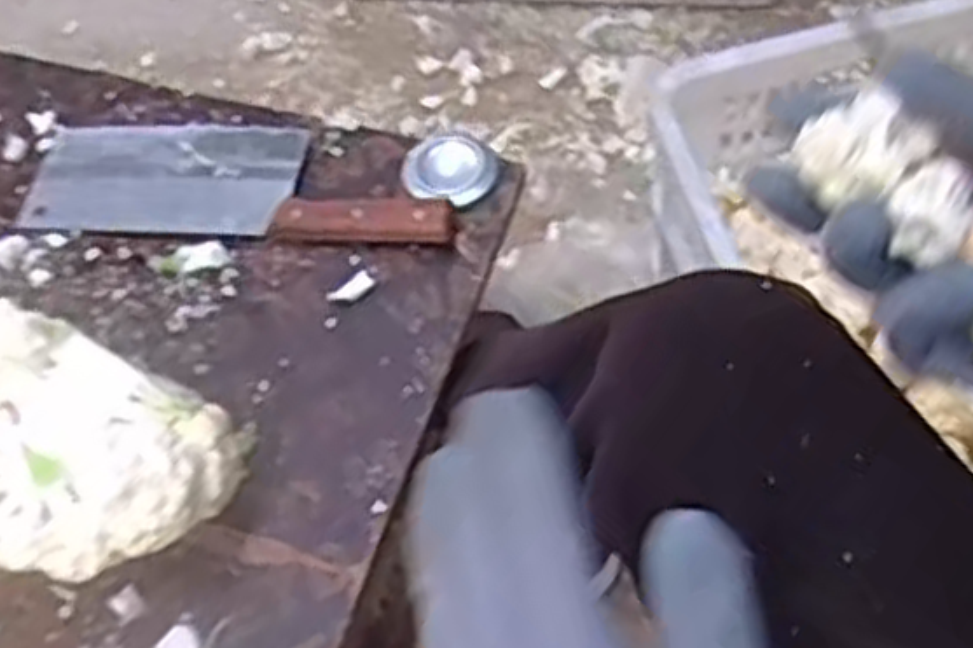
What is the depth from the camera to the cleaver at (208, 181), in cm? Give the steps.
Edges: (27, 192), (450, 208)
Real size parallel to the image plane ≈ 29.5 cm
Apparent size = √((450 - 27)² + (208 - 192)²) = 423 px
Focal length ≈ 1250 px
Depth = focal length × real size / apparent size = 1250 × 29.5 / 423 = 87.2 cm
